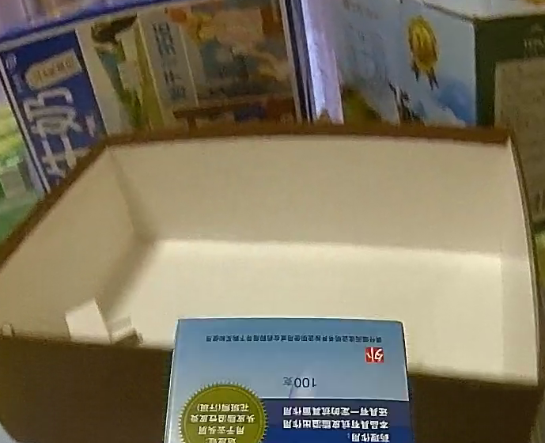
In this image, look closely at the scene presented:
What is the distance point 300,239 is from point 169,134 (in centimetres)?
14.4

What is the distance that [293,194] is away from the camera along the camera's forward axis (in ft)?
1.618

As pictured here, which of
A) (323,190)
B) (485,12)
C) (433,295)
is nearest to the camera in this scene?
(485,12)

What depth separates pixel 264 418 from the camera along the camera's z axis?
0.127m

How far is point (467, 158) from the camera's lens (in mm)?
429

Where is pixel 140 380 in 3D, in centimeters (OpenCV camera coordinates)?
(-6.7, 7.8, 28.6)

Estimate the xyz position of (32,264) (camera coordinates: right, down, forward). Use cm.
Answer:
(-17.7, 2.5, 41.2)

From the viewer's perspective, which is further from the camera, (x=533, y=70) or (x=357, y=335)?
(x=533, y=70)

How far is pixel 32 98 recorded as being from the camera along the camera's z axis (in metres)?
0.531

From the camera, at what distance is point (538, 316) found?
0.260 meters

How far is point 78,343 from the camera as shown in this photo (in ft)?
0.923

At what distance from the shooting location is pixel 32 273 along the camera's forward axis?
41.1 centimetres

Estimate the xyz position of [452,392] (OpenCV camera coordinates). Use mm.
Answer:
(76, 70, 234)

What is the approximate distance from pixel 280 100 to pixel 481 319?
9.79 inches

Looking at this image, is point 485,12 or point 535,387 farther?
point 485,12

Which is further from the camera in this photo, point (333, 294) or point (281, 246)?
point (281, 246)

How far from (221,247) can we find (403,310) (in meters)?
0.182

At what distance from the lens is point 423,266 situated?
1.553 feet

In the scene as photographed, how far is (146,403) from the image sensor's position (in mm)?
298

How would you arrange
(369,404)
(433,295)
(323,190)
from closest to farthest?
(369,404) < (433,295) < (323,190)

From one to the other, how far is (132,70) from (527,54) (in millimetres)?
324

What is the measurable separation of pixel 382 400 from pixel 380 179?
34.7 cm

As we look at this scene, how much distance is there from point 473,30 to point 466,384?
25.7cm
